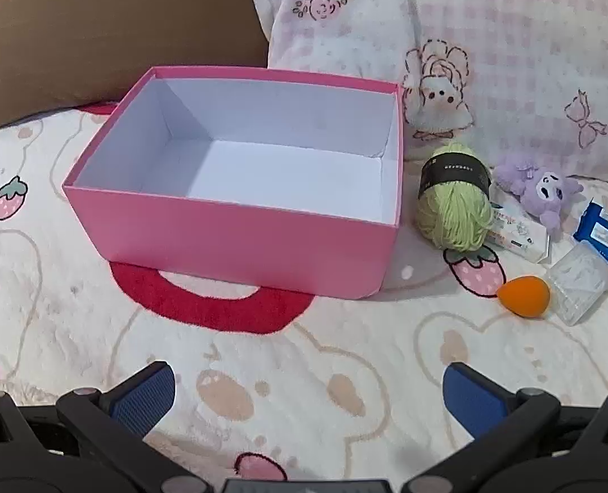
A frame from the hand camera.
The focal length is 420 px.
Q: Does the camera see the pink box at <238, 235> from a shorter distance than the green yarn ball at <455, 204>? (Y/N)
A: Y
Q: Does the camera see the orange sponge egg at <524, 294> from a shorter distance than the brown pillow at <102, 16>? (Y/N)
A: Y
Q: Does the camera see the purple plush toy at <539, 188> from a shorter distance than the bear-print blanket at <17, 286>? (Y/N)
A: N
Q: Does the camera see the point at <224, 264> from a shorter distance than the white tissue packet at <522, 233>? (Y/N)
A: Y
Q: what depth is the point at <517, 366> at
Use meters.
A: Around 0.329 m
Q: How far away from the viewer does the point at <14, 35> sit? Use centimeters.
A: Around 39.7 cm
